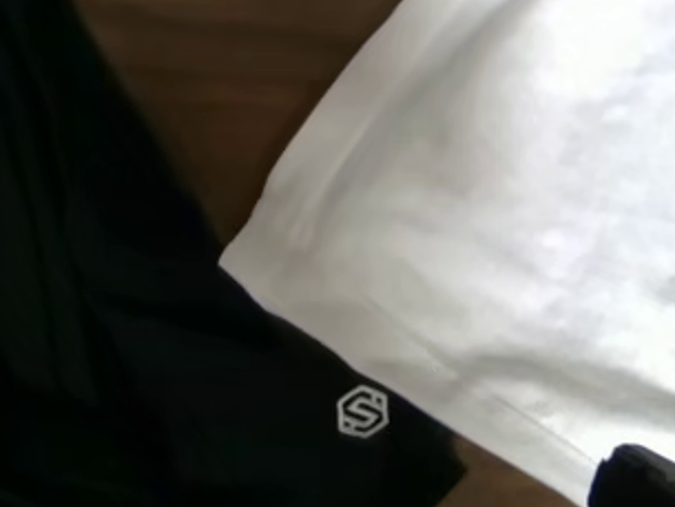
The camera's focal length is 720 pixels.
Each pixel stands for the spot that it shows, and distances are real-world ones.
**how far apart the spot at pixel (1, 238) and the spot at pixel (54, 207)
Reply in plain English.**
Measured point to point, the spot at pixel (1, 238) and the spot at pixel (54, 207) are 2.1 centimeters apart.

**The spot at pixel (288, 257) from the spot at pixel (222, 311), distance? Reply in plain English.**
The real-world distance between the spot at pixel (288, 257) and the spot at pixel (222, 311) is approximately 3.3 centimeters.

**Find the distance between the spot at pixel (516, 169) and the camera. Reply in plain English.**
From the lens, the spot at pixel (516, 169) is about 27.9 centimeters away.

